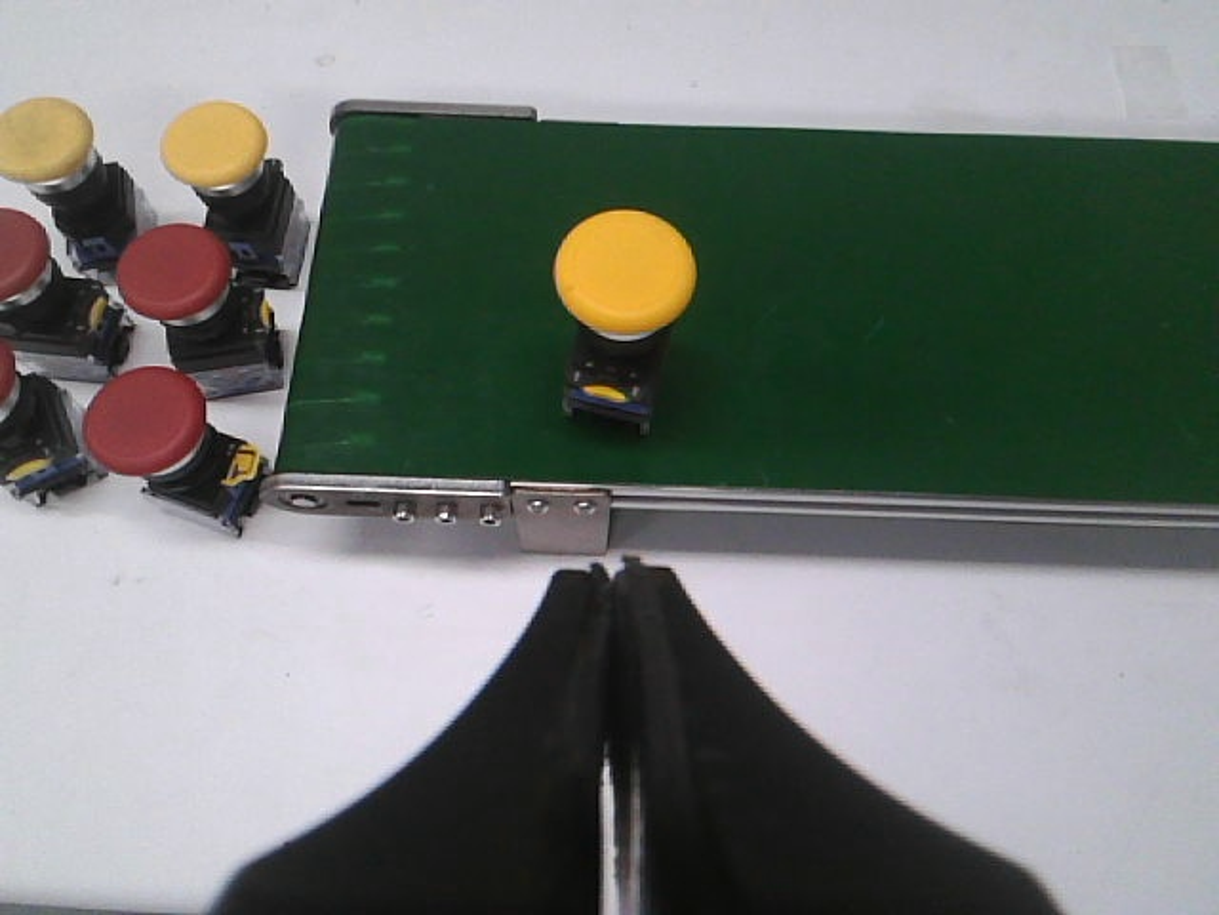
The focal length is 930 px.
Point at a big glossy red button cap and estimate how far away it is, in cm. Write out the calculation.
Location: (23, 239)
Opposite edges: (24, 214), (24, 292)
Size in pixels = 292 - 214 = 78 px
Real size ~ 2.9 cm
Depth = focal length * real size / size in pixels = 930 * 2.9 / 78 = 34.6 cm
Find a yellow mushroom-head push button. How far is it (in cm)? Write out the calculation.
Location: (623, 265)
Opposite edges: (587, 410), (641, 213)
Size in pixels = sqrt((641 - 587)**2 + (410 - 213)**2) = 204 px
Real size ~ 6.4 cm
Depth = focal length * real size / size in pixels = 930 * 6.4 / 204 = 29.2 cm
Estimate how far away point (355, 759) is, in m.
0.335
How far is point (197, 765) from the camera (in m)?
0.333
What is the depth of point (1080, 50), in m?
0.484
